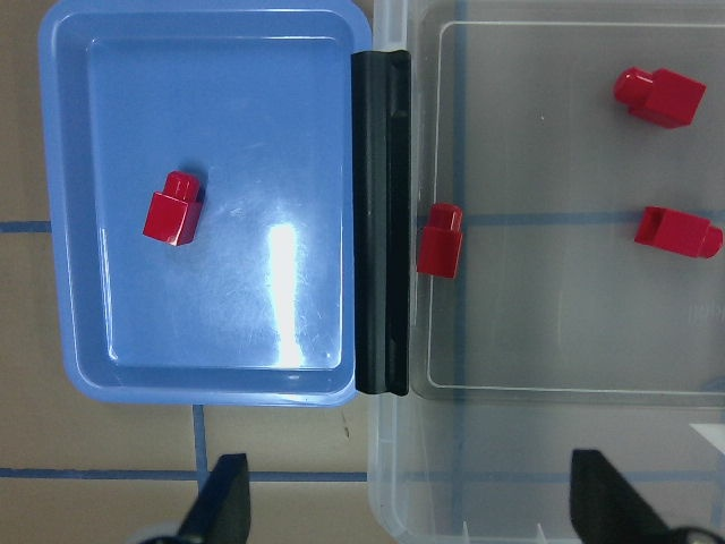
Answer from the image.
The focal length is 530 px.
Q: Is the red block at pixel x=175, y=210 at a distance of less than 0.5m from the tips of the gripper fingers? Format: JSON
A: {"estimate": true}
